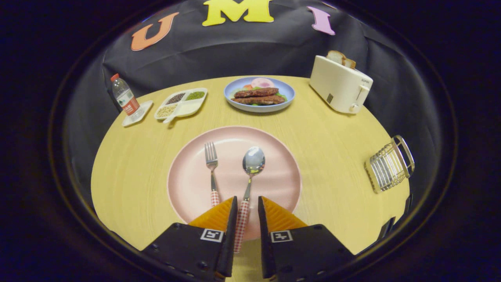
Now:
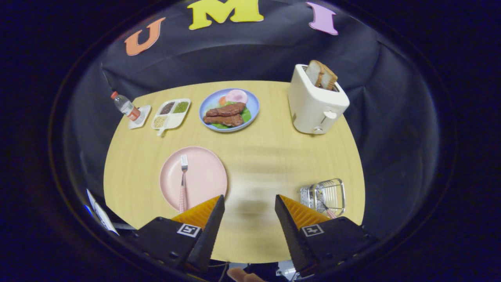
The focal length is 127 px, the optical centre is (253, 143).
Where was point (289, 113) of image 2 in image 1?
[320, 98]
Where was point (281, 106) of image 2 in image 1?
[308, 93]
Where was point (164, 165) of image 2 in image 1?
[177, 157]
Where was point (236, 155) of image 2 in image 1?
[289, 136]
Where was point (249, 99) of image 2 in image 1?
[277, 86]
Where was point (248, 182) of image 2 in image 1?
[317, 166]
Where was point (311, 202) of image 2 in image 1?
[384, 170]
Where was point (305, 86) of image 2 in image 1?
[338, 66]
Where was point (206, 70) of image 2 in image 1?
[217, 66]
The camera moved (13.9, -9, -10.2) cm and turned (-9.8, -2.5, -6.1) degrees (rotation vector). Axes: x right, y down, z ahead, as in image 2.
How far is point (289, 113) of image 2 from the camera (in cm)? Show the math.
In image 1: (320, 98)
Lens distortion: too large to triangulate
Depth ≈ 43.5 cm
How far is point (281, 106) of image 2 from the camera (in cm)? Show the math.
In image 1: (308, 93)
Lens distortion: too large to triangulate
Depth ≈ 44.9 cm
